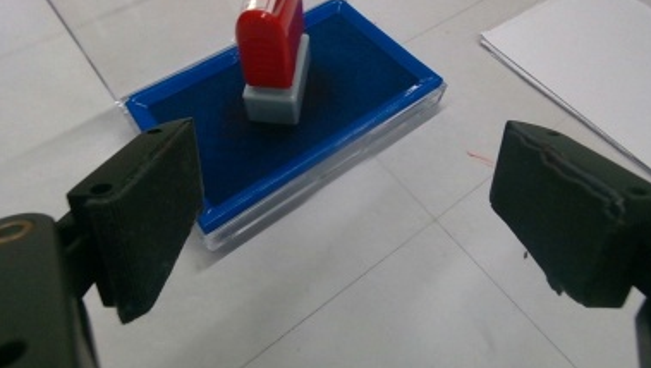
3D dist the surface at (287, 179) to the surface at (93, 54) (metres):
0.151
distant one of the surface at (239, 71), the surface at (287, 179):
surface at (239, 71)
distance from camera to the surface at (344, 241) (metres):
0.159
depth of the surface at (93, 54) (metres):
0.213
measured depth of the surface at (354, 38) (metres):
0.200
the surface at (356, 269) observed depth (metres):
0.153
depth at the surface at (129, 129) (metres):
0.187
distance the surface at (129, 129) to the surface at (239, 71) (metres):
0.063
